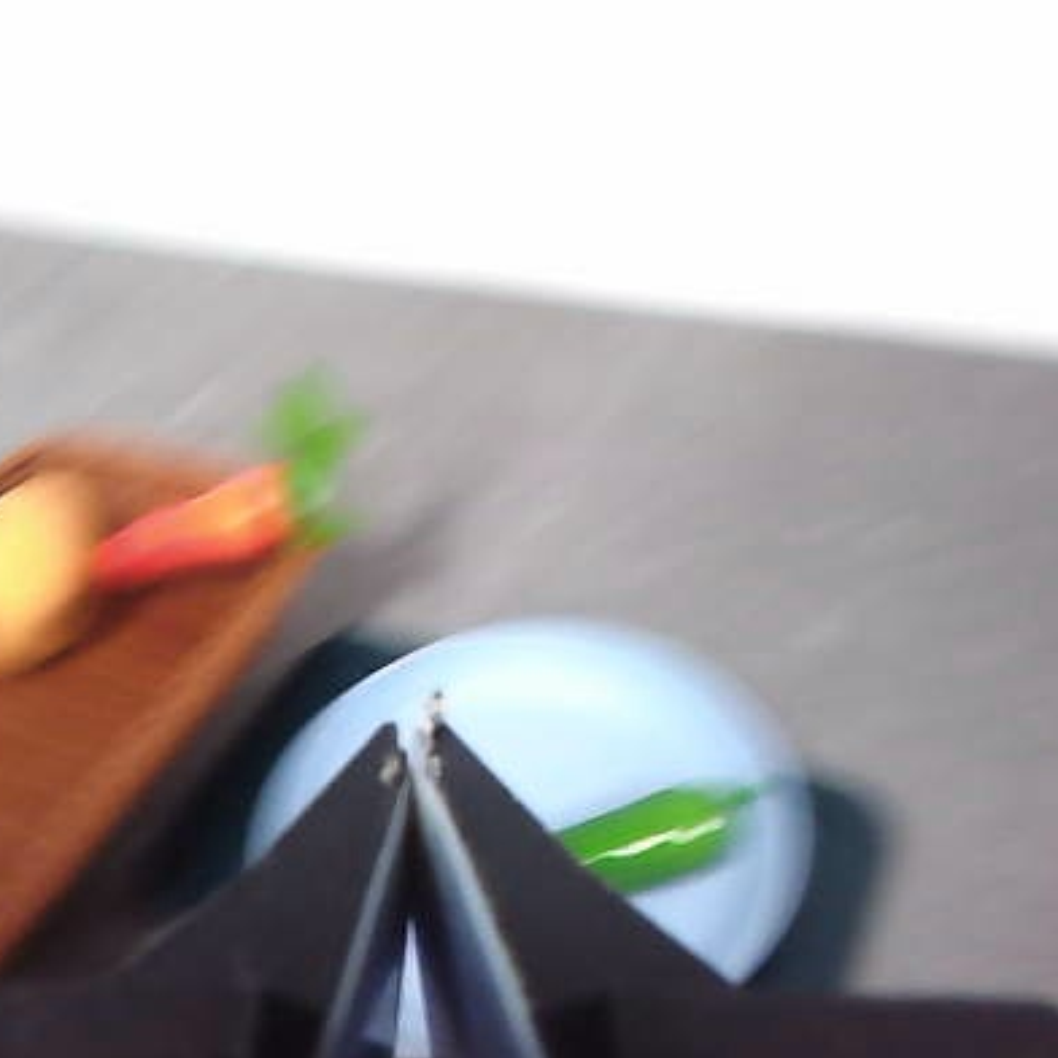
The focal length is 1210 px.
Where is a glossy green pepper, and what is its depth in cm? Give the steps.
Position in the image: (665, 835)
Endpoints: (651, 794), (680, 872)
Size in the image = sqrt((680 - 651)^2 + (872 - 794)^2) = 83 px
Actual size: about 2.9 cm
Depth = focal length * actual size / size in the image = 1210 * 2.9 / 83 = 42.3 cm
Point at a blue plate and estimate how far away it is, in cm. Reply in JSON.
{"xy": [587, 713], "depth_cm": 52.1}
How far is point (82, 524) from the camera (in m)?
0.600
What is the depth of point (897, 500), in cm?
62.2
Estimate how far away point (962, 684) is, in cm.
52.6
